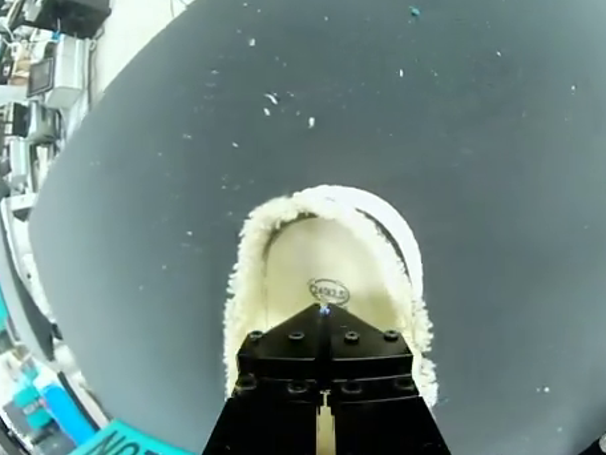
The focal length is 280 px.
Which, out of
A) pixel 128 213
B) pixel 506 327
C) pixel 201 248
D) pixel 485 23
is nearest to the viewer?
pixel 485 23

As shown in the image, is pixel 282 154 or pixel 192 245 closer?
pixel 282 154

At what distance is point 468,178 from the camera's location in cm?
10.9

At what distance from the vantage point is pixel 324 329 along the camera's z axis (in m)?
0.099

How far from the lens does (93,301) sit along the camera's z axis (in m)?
0.245

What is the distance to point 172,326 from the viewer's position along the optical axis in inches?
7.68

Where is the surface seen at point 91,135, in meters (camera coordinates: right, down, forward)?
(-0.197, -0.079, 0.193)

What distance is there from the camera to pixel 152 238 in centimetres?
18.1

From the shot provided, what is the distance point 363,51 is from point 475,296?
132 mm

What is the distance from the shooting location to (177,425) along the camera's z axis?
0.812ft

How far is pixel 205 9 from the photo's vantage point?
132mm

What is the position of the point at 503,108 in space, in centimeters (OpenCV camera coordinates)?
(9.0, -5.3, 9.5)

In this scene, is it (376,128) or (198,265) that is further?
(198,265)

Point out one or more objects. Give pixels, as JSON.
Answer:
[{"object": "pale insole", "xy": [319, 260]}, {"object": "fleecy collar", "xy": [246, 280]}]

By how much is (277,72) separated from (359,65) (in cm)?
4.2

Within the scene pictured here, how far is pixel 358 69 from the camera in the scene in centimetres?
11.4

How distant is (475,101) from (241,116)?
117 mm

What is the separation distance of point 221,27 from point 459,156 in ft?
0.492
